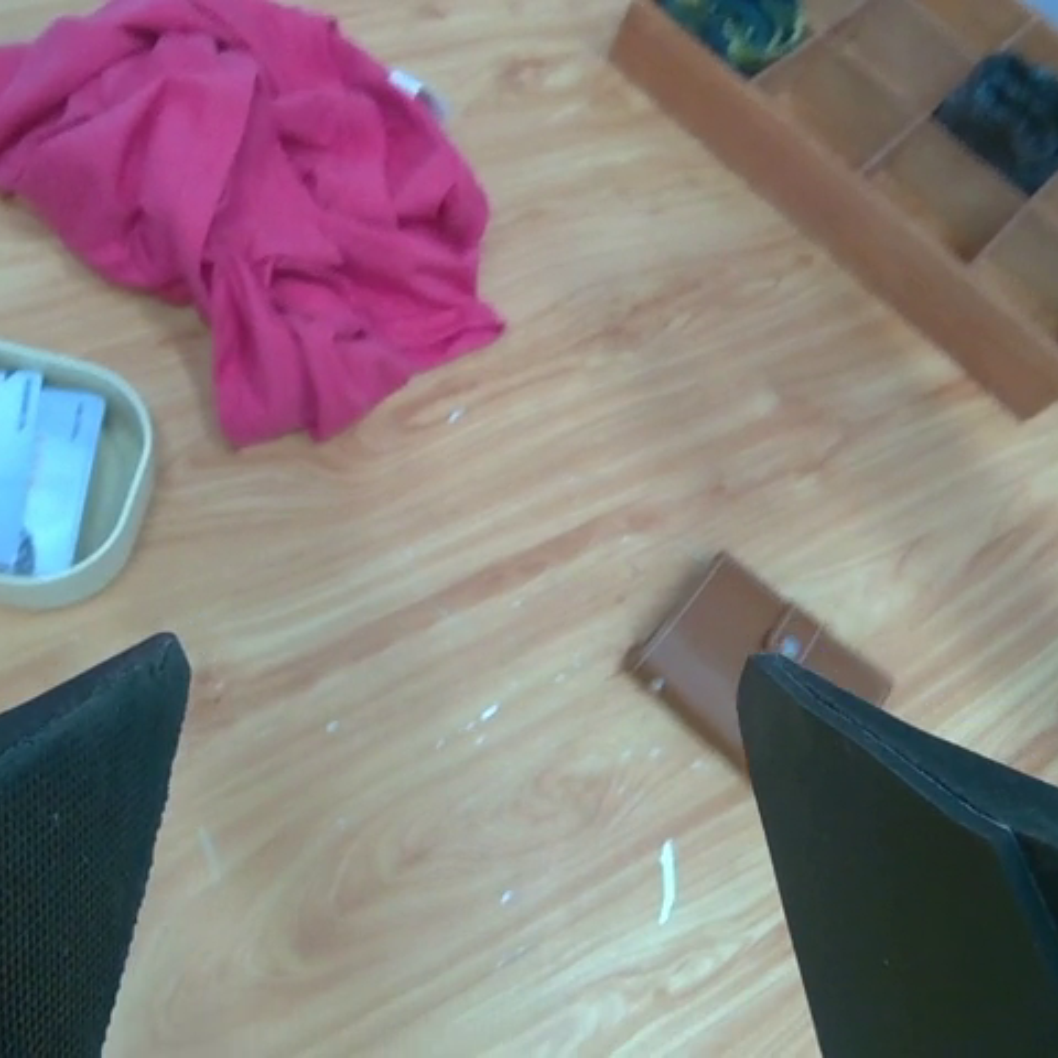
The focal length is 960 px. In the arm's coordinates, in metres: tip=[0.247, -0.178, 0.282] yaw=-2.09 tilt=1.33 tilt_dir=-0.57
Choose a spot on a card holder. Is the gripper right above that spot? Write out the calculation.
Card holder: at (128, 441)
Spot straight below the gripper: (335, 863)
Offset right in the image: about -0.107 m
Offset up in the image: about 0.169 m
Image right, in the arm's axes = (cos(yaw), sin(yaw)) = (cos(-2.09), sin(-2.09)) = (-0.496, -0.868)
Image up, in the arm's axes = (-sin(yaw), cos(yaw)) = (0.868, -0.496)
Move = offset right * image right + offset up * image up = -0.107 * (-0.496, -0.868) + 0.169 * (0.868, -0.496) = (0.200, 0.009) m
Goal = tip + move = (0.247, -0.178) + (0.200, 0.009) = (0.447, -0.169) m
Distance to move = sqrt(0.200^2 + 0.009^2) = 0.200 m
Lined up (within 0.02 m)? 0.200 >= 0.02, so no
